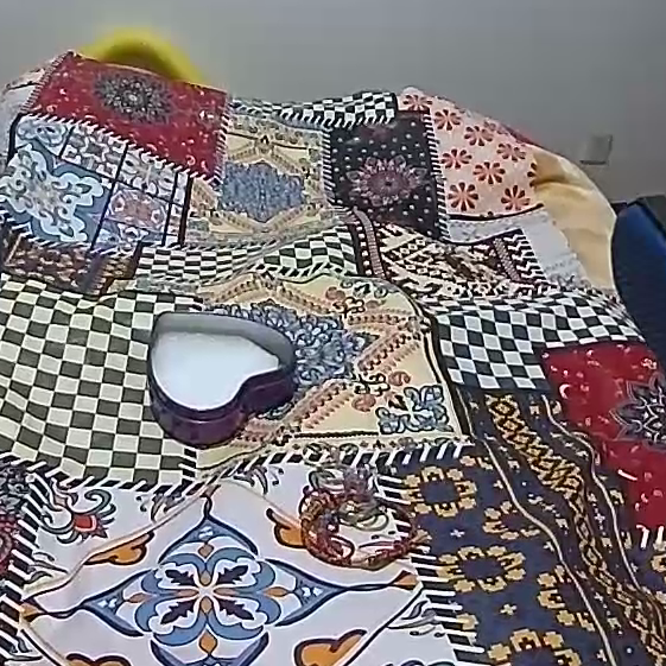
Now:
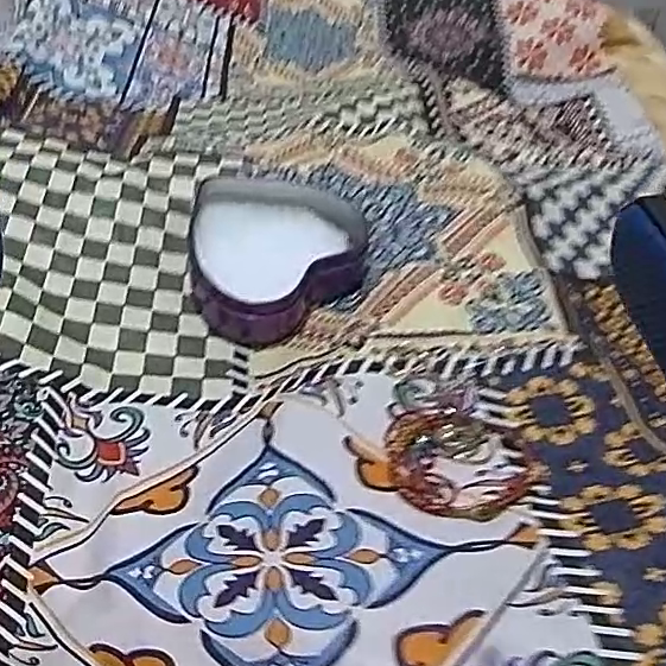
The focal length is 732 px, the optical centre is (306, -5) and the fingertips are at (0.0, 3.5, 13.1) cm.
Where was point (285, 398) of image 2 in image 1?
[222, 482]
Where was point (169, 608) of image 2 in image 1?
[127, 626]
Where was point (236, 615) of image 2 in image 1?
[177, 629]
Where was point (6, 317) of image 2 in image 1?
out of view
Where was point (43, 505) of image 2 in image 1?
[31, 558]
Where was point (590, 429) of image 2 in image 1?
[472, 505]
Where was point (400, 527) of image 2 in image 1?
[307, 573]
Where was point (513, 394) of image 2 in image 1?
[408, 480]
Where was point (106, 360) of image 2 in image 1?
[81, 455]
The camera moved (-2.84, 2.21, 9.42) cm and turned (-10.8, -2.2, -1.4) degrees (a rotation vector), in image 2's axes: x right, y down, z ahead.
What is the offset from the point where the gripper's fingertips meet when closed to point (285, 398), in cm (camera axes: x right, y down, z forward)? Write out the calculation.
In image 1: (222, 482)
Lens distortion: too large to triangulate
Depth by eye ≈ 28.4 cm
Right of the camera ≈ -0.9 cm
Down from the camera ≈ 17.6 cm
From the fingertips = (right, down, depth) − fingertips = (-0.9, 17.6, 28.4) − (0.0, 3.5, 13.1) = (-0.9, 14.1, 15.3) cm
Would the fingertips close on that exact spot? no
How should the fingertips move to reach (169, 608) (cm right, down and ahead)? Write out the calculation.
In image 1: (127, 626)
Lens distortion: too large to triangulate
Depth by eye ≈ 17.0 cm
Right of the camera ≈ -4.4 cm
Down from the camera ≈ 19.8 cm
From the fingertips = (right, down, depth) − fingertips = (-4.4, 19.8, 17.0) − (0.0, 3.5, 13.1) = (-4.4, 16.3, 3.9) cm
Would the fingertips close on that exact spot? no
